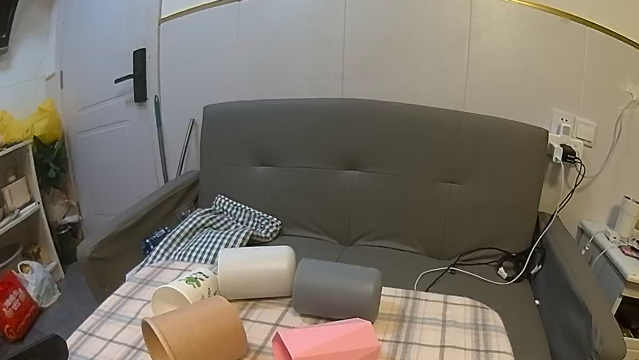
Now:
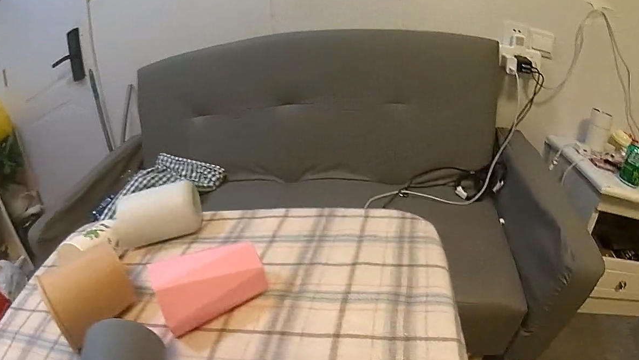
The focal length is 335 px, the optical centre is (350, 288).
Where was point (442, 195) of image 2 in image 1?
[485, 274]
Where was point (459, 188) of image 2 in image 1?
[501, 269]
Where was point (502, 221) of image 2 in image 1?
[537, 302]
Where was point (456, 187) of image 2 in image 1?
[498, 267]
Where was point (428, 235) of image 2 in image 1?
[497, 324]
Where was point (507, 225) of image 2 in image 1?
[542, 307]
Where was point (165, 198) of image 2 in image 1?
[268, 261]
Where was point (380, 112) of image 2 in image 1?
[437, 189]
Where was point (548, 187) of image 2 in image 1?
[582, 274]
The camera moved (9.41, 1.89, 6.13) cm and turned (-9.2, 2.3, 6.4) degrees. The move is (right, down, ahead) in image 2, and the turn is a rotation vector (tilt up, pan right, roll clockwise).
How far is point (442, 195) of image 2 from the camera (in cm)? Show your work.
Match in image 1: (485, 274)
Lens distortion: too large to triangulate
Depth by eye ~ 84.1 cm
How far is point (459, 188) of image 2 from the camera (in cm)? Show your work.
Match in image 1: (501, 269)
Lens distortion: too large to triangulate
Depth by eye ~ 83.3 cm
